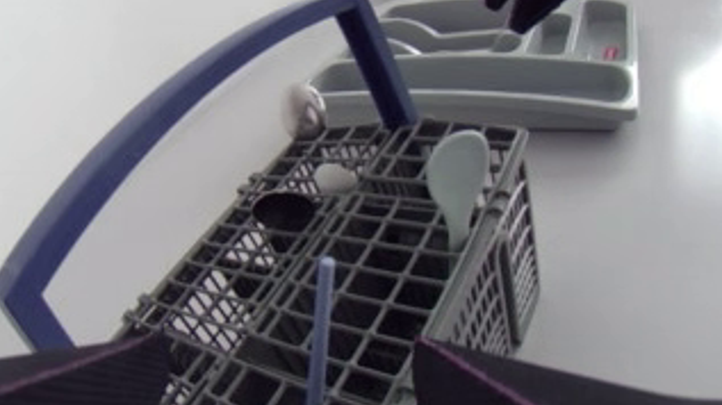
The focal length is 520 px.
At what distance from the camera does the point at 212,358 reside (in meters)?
0.194

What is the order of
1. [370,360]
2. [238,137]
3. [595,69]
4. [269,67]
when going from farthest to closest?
[269,67] > [238,137] > [595,69] > [370,360]

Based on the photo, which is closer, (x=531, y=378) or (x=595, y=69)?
(x=531, y=378)

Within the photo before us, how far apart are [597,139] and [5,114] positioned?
0.674 metres

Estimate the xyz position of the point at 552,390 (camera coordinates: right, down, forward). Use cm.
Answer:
(2.7, 2.6, 6.6)

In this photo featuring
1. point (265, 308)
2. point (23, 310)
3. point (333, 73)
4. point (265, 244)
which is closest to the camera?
point (23, 310)

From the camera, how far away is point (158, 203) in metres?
0.593

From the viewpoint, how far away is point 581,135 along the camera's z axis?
17.09 inches

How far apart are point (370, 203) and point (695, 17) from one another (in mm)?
600

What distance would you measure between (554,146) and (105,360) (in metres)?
0.423

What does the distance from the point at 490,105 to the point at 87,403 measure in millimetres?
434

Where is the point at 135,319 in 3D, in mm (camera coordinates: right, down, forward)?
(-107, 56, 226)

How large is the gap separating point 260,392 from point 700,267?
282mm

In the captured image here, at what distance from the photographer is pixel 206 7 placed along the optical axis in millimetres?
802

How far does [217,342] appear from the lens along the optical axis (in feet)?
0.673

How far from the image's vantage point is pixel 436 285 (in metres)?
0.189

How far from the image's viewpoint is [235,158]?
0.618m

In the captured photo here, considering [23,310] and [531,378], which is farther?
[23,310]

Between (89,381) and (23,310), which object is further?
(23,310)

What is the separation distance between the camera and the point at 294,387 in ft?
0.559

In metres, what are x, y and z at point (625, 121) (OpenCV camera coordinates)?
(0.244, -0.075, 0.429)

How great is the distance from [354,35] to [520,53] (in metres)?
0.302

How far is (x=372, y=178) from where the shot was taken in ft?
0.831
